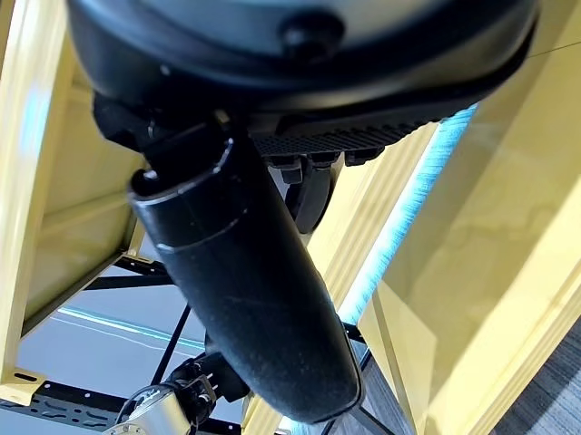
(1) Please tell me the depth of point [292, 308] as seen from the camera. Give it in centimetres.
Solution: Around 6.2 centimetres.
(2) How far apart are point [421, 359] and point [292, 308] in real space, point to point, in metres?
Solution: Around 0.695 metres.
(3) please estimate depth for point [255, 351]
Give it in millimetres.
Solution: Around 63 millimetres.
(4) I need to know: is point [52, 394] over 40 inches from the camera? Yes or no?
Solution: No.
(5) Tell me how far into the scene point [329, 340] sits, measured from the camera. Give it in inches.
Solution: Around 2.7 inches.
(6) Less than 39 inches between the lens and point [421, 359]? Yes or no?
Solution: Yes.
